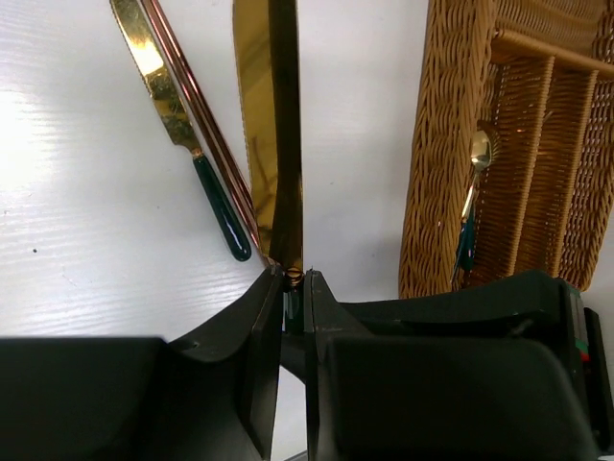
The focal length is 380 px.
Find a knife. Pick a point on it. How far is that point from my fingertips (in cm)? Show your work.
Where the fingertips would meet: at (291, 276), depth ≈ 14.9 cm
Knife: at (132, 23), depth ≈ 21.1 cm
Forward = object depth − fingertip depth = 21.1 − 14.9 = 6.2 cm
Right of the fingertips ≈ -9.3 cm
Down from the fingertips ≈ -13.6 cm
Distance = √(forward² + right² + down²) = √(6.2² + (-9.3)² + (-13.6)²) = 17.6 cm
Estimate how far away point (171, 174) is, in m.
0.243
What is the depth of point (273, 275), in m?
0.132
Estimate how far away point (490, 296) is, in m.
0.146
